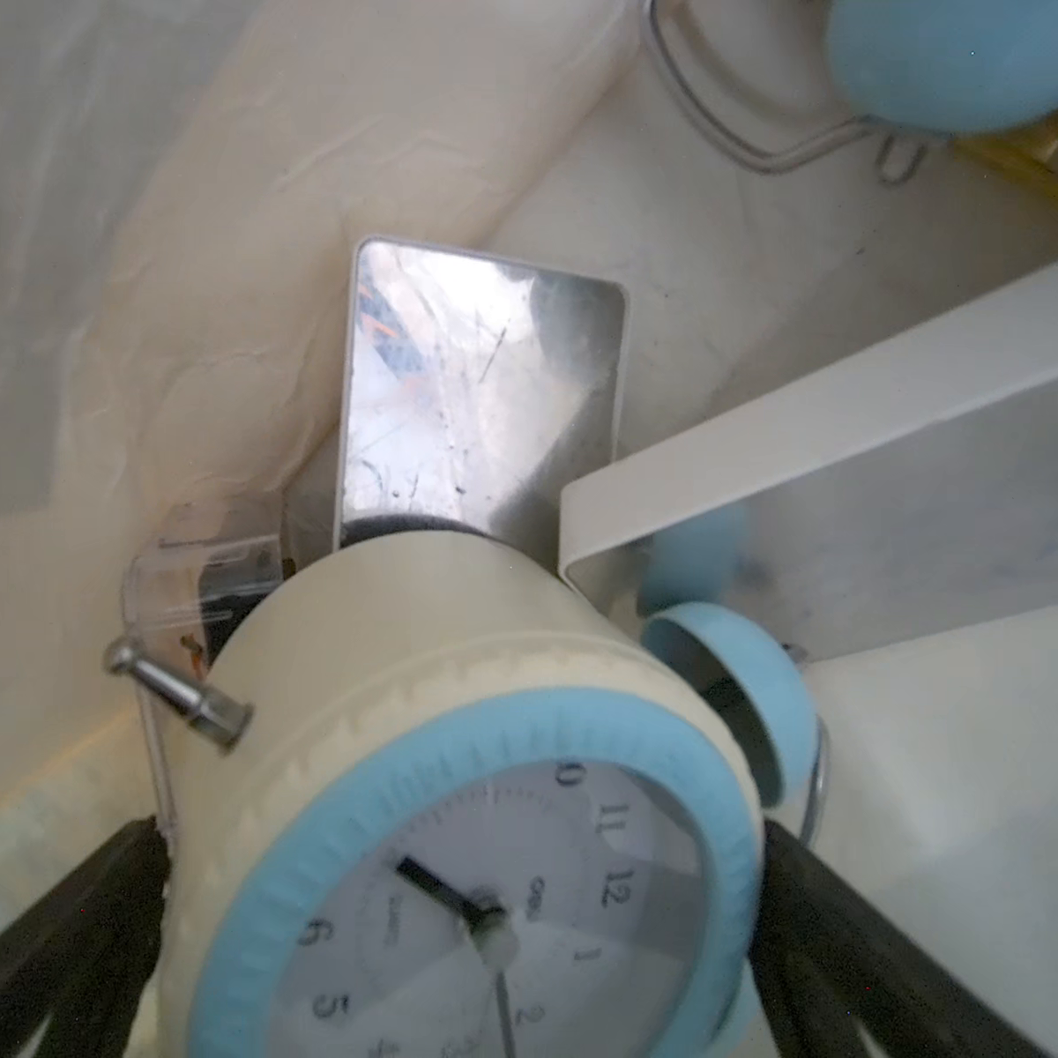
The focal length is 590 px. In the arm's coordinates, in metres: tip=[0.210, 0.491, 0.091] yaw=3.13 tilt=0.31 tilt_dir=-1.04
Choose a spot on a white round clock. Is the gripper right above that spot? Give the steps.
White round clock: at (470, 850)
Where the gripper would land: (454, 855)
Error right in the picture ≈ 0.004 m
Error up in the picture ≈ 0.012 m
Picture right, in the arm's axes = (cos(yaw), sin(yaw)) = (cos(3.13), sin(3.13)) = (-1.000, 0.012)
Picture up, in the arm's axes = (-sin(yaw), cos(yaw)) = (-0.012, -1.000)
Move = error right × picture right + error up × picture up = 0.004 × (-1.000, 0.012) + 0.012 × (-0.012, -1.000) = (-0.004, -0.012) m
Goal = tip + move = (0.210, 0.491) + (-0.004, -0.012) = (0.206, 0.479) m
Distance to move = √((-0.004)² + (-0.012)²) = 0.013 m
Lined up (within 0.02 m)? 0.013 < 0.02, so yes
